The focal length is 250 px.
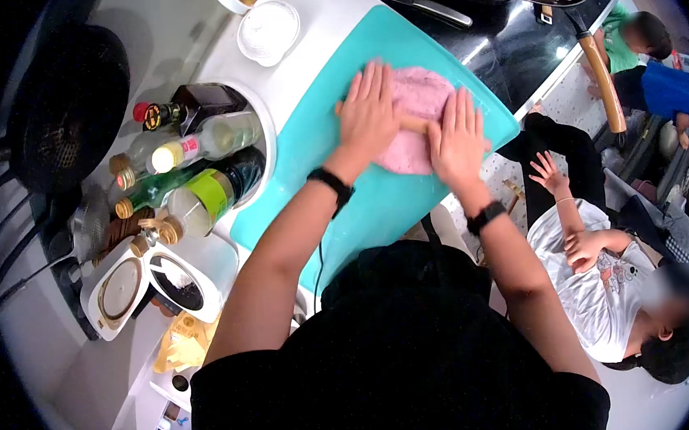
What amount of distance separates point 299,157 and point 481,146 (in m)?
0.330

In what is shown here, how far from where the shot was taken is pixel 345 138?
1.258 ft

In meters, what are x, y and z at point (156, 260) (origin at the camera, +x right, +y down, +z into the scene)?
(-0.482, 0.115, 0.498)

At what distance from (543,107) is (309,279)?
1451 mm

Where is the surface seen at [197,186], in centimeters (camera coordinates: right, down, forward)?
(-19.7, -3.8, 29.2)

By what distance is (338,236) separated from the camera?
0.552m

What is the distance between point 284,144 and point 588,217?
37.33 inches

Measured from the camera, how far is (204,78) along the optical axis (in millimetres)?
419

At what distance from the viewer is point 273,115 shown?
0.440m

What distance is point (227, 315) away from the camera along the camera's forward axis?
245mm

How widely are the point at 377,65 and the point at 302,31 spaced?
0.460 ft

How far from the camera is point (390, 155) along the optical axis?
425 millimetres

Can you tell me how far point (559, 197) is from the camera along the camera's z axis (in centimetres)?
55.5

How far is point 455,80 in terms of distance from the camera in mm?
343

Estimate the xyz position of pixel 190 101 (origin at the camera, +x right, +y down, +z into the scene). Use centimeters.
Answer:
(-22.2, -16.0, 28.0)

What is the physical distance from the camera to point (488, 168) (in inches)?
47.12

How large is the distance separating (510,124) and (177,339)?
3.000 feet

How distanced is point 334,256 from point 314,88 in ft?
1.175
